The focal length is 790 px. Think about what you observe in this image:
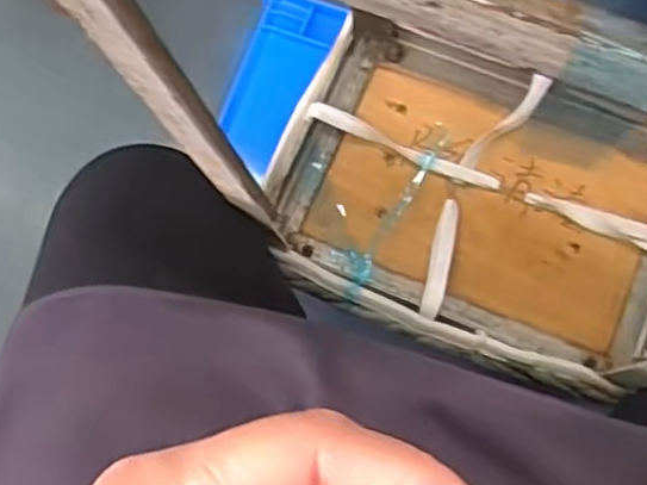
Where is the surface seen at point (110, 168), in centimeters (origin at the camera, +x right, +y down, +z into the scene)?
(-14.6, -5.1, 54.9)

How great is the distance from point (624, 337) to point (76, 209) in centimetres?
43.1

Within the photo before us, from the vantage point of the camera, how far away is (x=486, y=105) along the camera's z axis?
2.295 feet

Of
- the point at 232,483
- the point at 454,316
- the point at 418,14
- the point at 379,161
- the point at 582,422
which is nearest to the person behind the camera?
the point at 232,483

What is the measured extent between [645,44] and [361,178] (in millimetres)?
492

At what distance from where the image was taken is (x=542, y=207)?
664 mm

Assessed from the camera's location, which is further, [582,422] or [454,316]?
[454,316]

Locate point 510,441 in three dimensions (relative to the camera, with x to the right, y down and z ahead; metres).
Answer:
(0.106, 0.113, 0.439)

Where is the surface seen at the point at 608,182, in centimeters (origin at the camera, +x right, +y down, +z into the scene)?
(24.6, -5.1, 66.8)

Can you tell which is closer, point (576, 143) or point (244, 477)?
point (244, 477)

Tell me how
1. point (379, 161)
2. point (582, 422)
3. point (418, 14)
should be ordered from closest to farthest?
point (418, 14) < point (582, 422) < point (379, 161)

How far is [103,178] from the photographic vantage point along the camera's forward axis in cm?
54.8

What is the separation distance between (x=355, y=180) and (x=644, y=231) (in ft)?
0.803

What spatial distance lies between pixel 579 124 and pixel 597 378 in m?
0.227

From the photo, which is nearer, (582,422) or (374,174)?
(582,422)

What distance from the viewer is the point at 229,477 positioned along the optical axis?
0.159 m

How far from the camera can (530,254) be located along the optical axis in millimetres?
653

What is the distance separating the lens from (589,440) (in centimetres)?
43.5

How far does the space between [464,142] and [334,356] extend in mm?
297

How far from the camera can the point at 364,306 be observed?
63.1cm

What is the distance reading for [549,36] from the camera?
177 millimetres

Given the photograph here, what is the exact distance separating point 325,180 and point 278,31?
0.162 m

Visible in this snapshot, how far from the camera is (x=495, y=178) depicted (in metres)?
0.674
